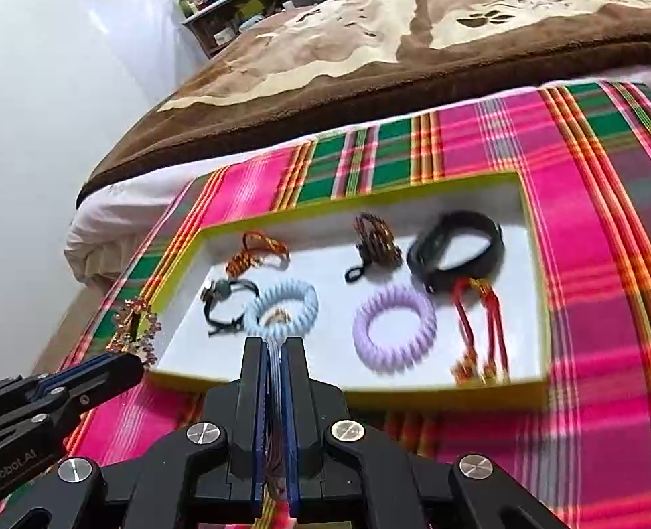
quick check: the spot at x=550, y=124 or the spot at x=296, y=114 closer to cam? Answer in JSON. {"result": "spot at x=550, y=124"}
How far apart, point to point, are the spot at x=296, y=114 and the spot at x=17, y=127? Measure in inches. Answer in JSON. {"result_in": 50.7}
The spot at x=17, y=127 — depth? Measure in inches. Answer in JSON. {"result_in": 46.2}
How far does the camera sit from the spot at x=346, y=161? Measure in inches. Answer in JSON. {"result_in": 16.0}
